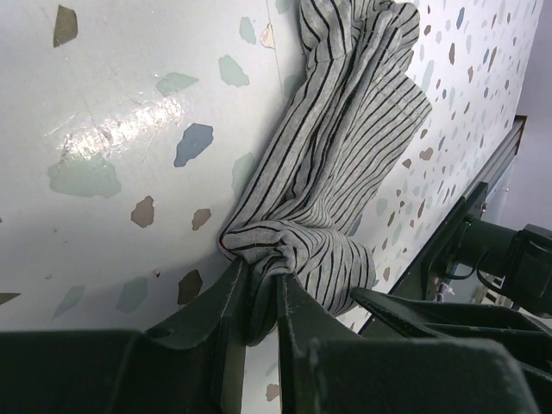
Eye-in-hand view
(1) i need the depth for the grey striped underwear
Round it. Reply in plain English.
Solution: By my estimate, the grey striped underwear is 15 cm from the camera.
(2) Would the gripper have to move left or right to meet the grey striped underwear? Reply in plain English.
Solution: Aligning the TCP with the grey striped underwear requires a shift to the right.
